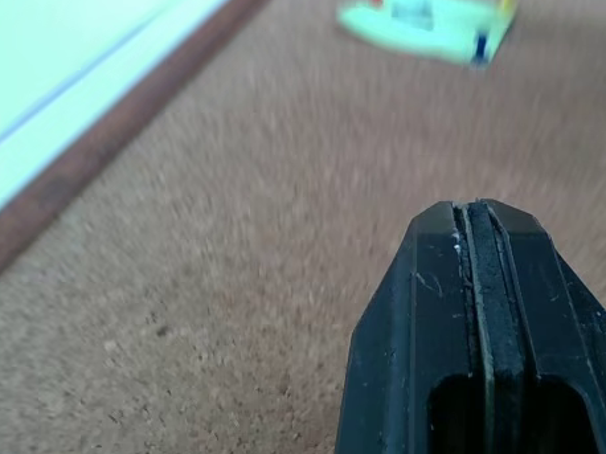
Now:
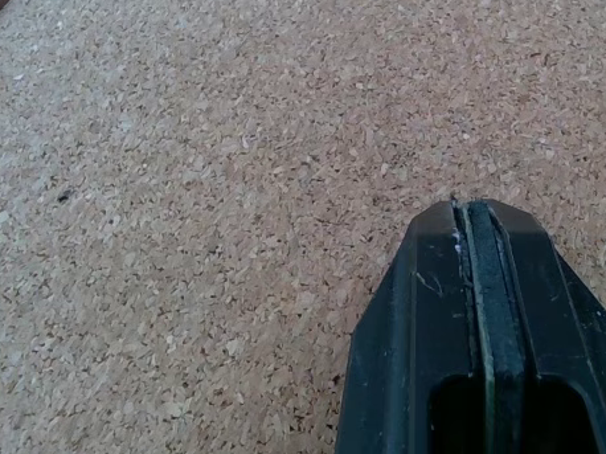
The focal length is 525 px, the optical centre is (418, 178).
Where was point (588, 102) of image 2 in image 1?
hidden
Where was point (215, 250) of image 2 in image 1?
[284, 392]
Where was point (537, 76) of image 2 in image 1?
hidden
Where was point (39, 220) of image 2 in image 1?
[138, 350]
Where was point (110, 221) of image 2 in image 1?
[198, 357]
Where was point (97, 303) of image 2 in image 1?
[186, 430]
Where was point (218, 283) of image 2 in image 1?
[287, 421]
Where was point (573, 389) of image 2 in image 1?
on the gripper
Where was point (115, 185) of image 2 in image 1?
[203, 326]
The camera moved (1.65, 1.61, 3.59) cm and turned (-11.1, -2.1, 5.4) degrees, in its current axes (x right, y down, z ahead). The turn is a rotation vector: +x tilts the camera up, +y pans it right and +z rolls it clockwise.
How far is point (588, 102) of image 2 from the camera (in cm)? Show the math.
In image 1: hidden, so can't triangulate
Depth ≈ 12.1 cm
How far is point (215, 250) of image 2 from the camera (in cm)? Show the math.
In image 1: (284, 392)
Lens distortion: small
Corrected for the turn = (284, 392) rotated by (11.1, 2.1, -5.4) degrees = (326, 290)
Disparity in x = 326 − 215 = 111 px
Pixels from centre = 326 − 418 = -92 px
Depth = (focal length × move right − pixels from centre × move ahead) ÷ disparity = (525 × 1.65 − (-92) × 3.59) ÷ 111 = (866.25 − (-330.28)) ÷ 111 = 1196.53 ÷ 111 = 10.8 cm
